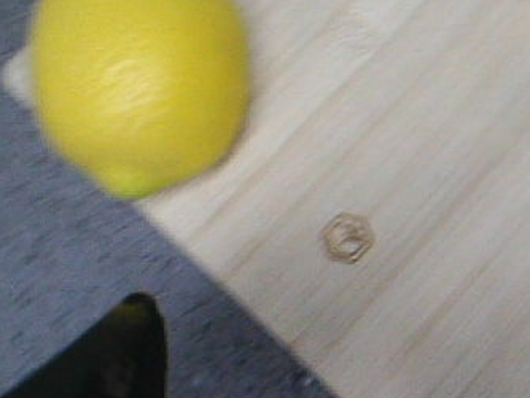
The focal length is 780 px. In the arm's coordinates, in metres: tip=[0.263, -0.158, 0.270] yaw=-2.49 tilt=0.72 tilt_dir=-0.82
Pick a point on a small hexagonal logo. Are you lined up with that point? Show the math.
Small hexagonal logo: pixel (344, 241)
Where the gripper would land if lowered straight down: (401, 393)
Gap right in the image ≈ -0.019 m
Gap up in the image ≈ 0.047 m
Image right, in the arm's axes = (cos(yaw), sin(yaw)) = (cos(-2.49), sin(-2.49)) = (-0.795, -0.606)
Image up, in the arm's axes = (-sin(yaw), cos(yaw)) = (0.606, -0.795)
Move = gap right · image right + gap up · image up = -0.019 · (-0.795, -0.606) + 0.047 · (0.606, -0.795) = (0.044, -0.026) m
Target = tip + move = (0.263, -0.158) + (0.044, -0.026) = (0.307, -0.184) m
Distance to move = √(0.044² + (-0.026)²) = 0.051 m
Lined up (within 0.02 m)? 0.051 ≥ 0.02, so no
